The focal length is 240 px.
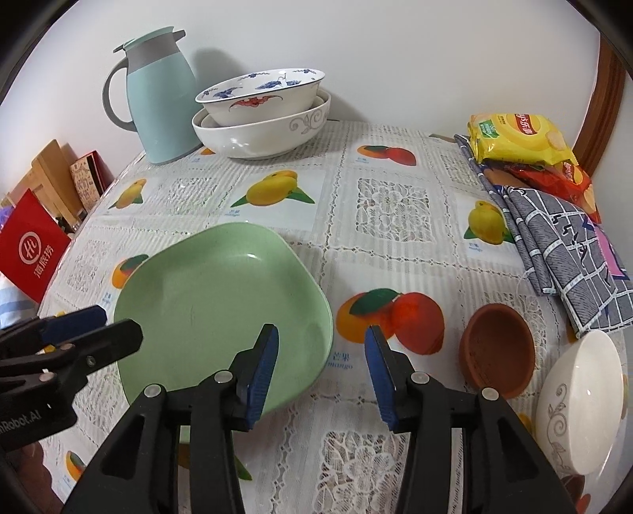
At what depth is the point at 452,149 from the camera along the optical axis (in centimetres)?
33.0

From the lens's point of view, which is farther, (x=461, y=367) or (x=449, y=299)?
(x=449, y=299)

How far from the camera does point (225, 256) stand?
18.2 centimetres

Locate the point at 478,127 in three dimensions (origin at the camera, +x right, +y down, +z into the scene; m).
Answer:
(0.238, -0.215, 0.266)

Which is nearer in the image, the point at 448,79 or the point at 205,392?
the point at 205,392

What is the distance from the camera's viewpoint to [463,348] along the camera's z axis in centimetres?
13.1

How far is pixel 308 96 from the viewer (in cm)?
24.6

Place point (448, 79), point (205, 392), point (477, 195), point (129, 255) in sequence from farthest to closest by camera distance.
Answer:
1. point (448, 79)
2. point (477, 195)
3. point (129, 255)
4. point (205, 392)

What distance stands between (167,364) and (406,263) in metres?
0.205

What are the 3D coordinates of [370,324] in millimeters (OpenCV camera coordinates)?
(35, 40, 173)

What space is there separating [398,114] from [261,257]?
0.373 meters

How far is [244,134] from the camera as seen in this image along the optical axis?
23.0 cm

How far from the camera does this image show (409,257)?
0.206m

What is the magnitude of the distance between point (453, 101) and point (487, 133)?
0.395 feet

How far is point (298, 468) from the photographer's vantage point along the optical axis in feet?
0.382

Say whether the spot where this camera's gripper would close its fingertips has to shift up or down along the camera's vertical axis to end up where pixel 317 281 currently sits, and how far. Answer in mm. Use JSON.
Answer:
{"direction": "up", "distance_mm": 27}

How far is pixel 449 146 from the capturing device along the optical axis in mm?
336

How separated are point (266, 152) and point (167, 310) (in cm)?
21.0

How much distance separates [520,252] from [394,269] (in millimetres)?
161

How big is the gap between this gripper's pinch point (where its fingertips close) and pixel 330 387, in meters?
0.047

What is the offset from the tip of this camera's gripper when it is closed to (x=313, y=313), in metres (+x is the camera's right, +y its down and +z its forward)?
(-0.006, -0.010, 0.015)

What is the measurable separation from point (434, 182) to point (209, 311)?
285 mm

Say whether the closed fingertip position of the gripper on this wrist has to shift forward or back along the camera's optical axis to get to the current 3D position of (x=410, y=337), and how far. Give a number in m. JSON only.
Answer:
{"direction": "forward", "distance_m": 0.037}

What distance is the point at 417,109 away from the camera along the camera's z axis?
0.343 metres

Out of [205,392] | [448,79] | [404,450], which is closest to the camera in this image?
[205,392]

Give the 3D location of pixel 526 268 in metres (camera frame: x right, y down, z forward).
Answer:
(0.219, -0.001, 0.192)
